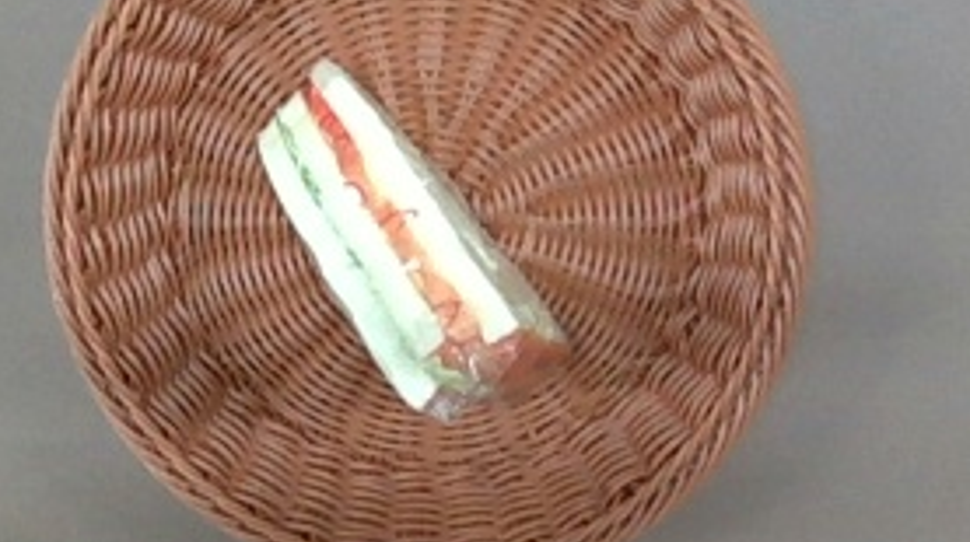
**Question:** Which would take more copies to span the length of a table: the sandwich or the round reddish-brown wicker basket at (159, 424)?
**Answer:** the sandwich

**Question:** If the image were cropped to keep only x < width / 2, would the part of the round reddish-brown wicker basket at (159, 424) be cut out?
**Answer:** no

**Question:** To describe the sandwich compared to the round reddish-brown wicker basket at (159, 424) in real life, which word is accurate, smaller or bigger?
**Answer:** smaller

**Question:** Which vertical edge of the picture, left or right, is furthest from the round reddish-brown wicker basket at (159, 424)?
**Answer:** right

